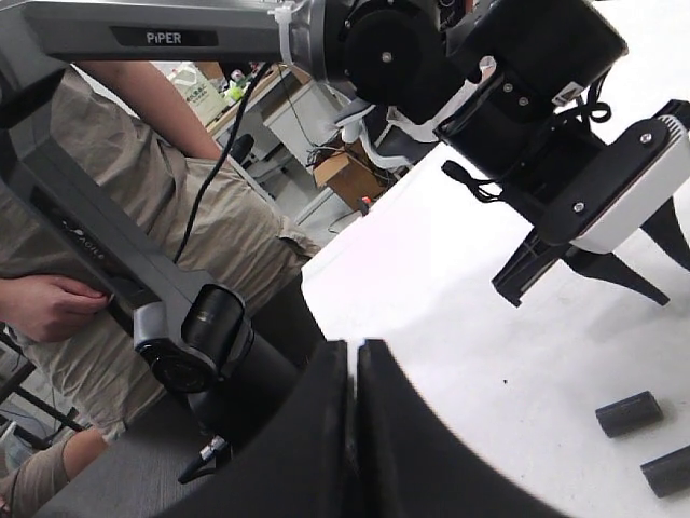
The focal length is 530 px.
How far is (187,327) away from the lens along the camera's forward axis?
0.471m

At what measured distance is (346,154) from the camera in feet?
8.337

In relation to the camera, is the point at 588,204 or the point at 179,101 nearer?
the point at 588,204

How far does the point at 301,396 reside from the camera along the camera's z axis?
3.55 inches

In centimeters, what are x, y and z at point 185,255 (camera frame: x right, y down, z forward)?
(-24.5, 3.0, 78.7)

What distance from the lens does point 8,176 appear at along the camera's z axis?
0.410 meters

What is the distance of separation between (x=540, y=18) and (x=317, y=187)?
10.227 feet

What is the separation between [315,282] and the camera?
0.726m

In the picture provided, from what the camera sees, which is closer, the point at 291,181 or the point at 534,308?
the point at 534,308

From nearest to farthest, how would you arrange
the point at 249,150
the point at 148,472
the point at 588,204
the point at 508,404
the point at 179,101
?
the point at 588,204 → the point at 508,404 → the point at 148,472 → the point at 179,101 → the point at 249,150

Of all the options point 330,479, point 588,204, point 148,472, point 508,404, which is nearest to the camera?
point 330,479

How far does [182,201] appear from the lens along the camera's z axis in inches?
31.35

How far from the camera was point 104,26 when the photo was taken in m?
0.346

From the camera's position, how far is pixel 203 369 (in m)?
0.473

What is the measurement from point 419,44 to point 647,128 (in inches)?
4.79

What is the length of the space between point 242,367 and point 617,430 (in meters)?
0.319

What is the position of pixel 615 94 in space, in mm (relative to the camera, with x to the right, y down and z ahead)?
(283, -150, 571)

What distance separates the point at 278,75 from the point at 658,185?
2.693 metres

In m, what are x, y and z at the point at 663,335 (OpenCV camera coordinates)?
(0.203, 0.065, 0.346)

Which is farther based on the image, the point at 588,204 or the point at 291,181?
the point at 291,181

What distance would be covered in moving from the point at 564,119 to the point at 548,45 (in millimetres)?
49

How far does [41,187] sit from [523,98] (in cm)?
35.5

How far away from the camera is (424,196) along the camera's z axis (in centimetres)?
69.4
